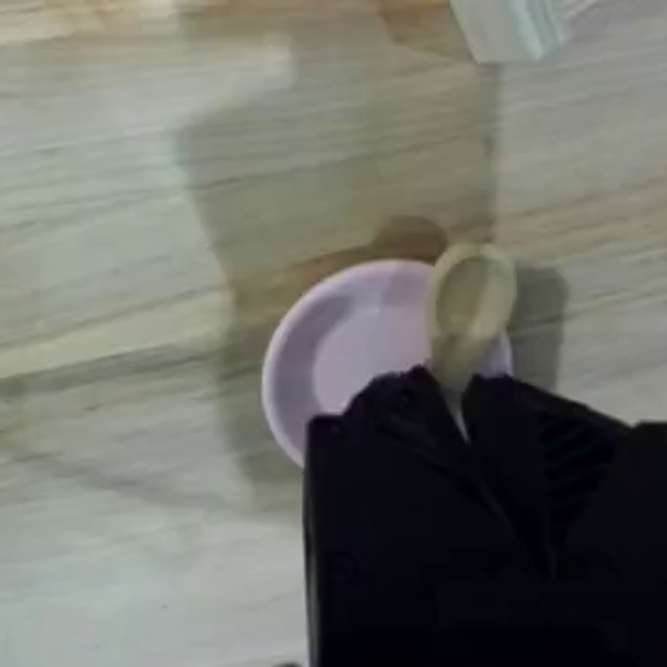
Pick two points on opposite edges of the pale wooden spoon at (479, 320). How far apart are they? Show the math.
Real size ≈ 2.5 cm
Opposite edges: (428, 319), (509, 321)
Size in the image = √((509 - 428)² + (321 - 319)²) = 81 px
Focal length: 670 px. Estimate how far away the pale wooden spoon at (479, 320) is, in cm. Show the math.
Distance from the camera = focal length × real size / size in the image = 670 × 2.5 / 81 = 20.7 cm
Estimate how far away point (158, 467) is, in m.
0.23
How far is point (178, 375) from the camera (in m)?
0.22
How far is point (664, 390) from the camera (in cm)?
23.4
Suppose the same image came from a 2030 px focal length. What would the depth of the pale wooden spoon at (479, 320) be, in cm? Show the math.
Distance from the camera = focal length × real size / size in the image = 2030 × 2.5 / 81 = 62.7 cm
